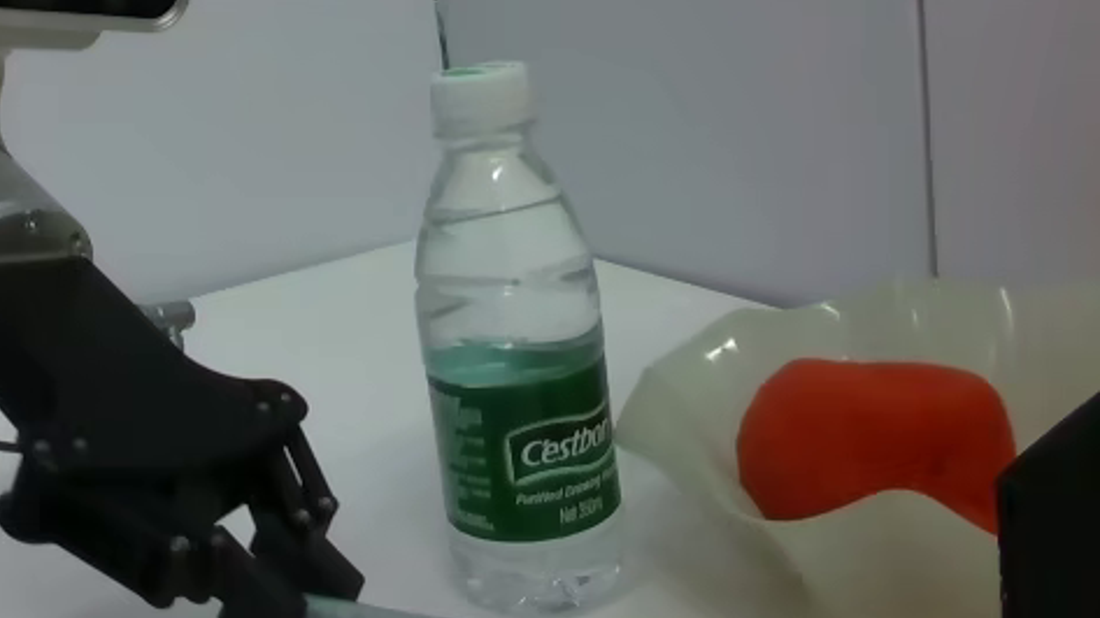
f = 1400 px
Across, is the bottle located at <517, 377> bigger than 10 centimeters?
no
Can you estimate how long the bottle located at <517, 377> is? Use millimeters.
178
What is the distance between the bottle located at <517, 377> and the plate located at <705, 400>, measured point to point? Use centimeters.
11.0
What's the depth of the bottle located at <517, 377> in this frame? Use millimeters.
436
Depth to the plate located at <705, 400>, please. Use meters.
0.513
